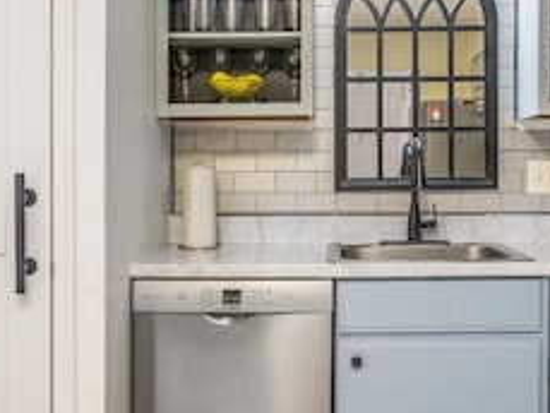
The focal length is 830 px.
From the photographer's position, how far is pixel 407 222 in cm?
305

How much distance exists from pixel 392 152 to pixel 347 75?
1.10 feet

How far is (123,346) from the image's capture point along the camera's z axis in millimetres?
2487

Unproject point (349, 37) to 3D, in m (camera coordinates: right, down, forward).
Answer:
(0.28, -0.63, 3.04)

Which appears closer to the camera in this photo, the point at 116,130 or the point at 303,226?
the point at 116,130

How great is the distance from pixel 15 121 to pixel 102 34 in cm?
32

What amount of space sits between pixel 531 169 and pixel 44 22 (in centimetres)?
179

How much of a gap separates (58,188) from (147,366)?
2.07ft

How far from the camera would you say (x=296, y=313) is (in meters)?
2.50

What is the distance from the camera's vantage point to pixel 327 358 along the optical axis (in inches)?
98.4

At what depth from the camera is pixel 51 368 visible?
2.30 metres

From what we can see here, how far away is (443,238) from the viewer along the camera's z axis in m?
3.03

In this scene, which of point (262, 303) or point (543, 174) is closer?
point (262, 303)

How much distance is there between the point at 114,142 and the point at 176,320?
0.57 m

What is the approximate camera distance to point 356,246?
3035 mm

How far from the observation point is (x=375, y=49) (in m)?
3.04

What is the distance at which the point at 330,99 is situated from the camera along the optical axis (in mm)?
3067

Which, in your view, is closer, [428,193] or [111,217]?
[111,217]

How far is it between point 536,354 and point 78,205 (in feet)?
4.59

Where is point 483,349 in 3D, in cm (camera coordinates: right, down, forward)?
(63, 43, 247)

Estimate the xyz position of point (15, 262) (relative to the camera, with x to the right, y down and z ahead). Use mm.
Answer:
(-672, 144, 2252)
